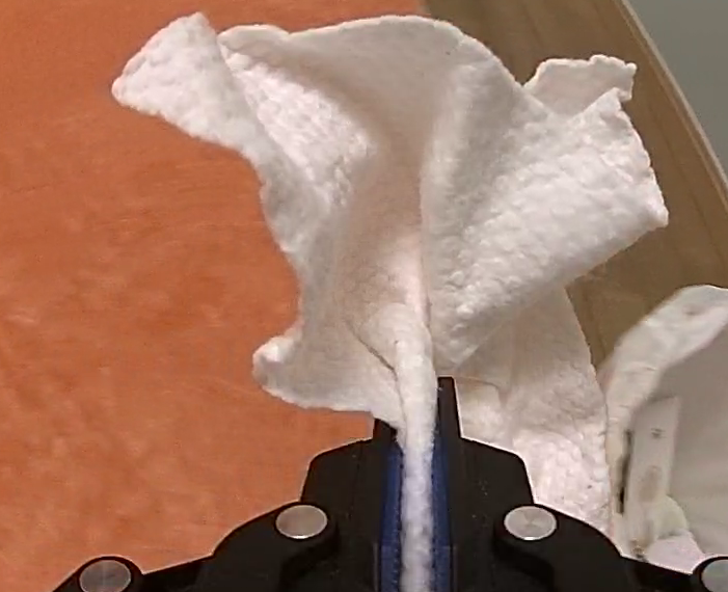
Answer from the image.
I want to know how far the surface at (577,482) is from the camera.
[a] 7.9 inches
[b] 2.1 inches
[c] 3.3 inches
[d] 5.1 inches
[d] 5.1 inches

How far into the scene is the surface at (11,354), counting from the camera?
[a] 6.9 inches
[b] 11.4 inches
[b] 11.4 inches

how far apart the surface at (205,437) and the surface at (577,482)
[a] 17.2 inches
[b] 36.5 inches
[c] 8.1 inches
[c] 8.1 inches

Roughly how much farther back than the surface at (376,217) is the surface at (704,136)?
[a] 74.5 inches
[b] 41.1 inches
[b] 41.1 inches

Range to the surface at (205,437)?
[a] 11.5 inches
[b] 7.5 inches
[a] 11.5 inches

